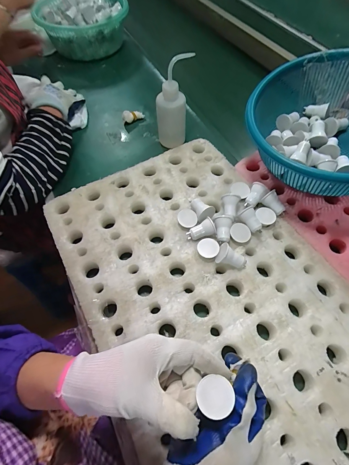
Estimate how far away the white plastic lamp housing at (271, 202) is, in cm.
43.3
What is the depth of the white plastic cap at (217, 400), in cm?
22.9
